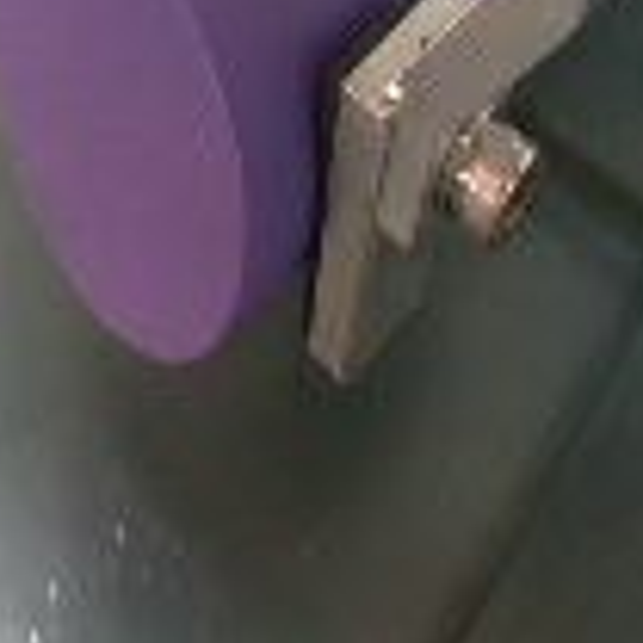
The picture puts point [120, 256] at a depth of 5.1 inches.
Measured from the camera, the closer of point [578, 602] and point [194, 157] is point [194, 157].
From the lens, point [126, 417] is about 6.8 inches away.
Point [225, 578] lies at roughly 6.4 inches from the camera.
